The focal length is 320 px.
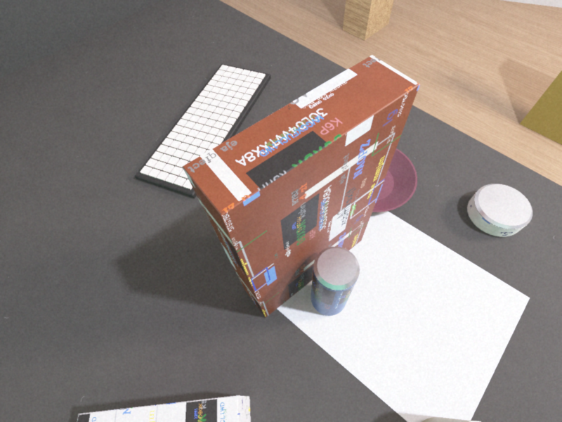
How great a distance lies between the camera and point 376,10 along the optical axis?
1986mm

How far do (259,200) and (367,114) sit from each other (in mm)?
109

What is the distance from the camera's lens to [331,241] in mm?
415

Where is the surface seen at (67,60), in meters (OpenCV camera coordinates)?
(-0.559, -0.394, 0.833)

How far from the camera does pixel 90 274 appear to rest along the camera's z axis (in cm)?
52.1

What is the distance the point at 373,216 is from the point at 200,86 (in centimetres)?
50.1

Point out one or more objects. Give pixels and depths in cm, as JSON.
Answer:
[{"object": "can", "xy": [333, 279], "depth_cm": 35.7}, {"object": "box", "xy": [303, 178], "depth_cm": 24.8}, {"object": "keyboard", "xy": [204, 126], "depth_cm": 65.7}]

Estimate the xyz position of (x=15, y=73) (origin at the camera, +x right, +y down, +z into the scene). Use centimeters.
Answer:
(-67.8, -35.1, 81.5)

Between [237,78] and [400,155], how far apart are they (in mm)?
403

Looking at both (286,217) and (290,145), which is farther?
(286,217)

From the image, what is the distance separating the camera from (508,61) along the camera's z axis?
75.70 inches

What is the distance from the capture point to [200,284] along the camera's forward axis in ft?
1.648

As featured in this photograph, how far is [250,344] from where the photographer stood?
45.3 cm

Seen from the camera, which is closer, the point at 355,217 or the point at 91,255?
the point at 355,217

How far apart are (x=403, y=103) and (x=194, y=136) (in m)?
0.471

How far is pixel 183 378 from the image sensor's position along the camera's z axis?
0.435m

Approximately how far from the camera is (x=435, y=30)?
2123 millimetres

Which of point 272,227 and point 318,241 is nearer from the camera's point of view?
point 272,227
